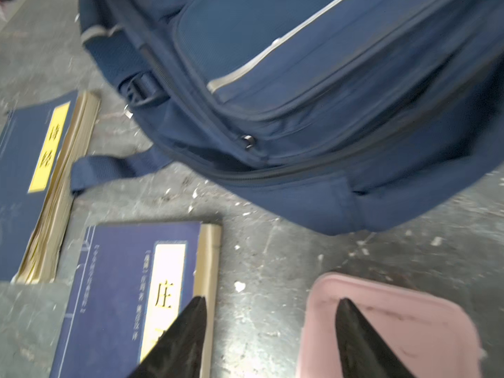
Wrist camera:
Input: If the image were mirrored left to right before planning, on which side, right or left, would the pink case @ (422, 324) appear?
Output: Left
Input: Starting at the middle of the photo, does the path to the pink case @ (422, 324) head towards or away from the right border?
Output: Towards
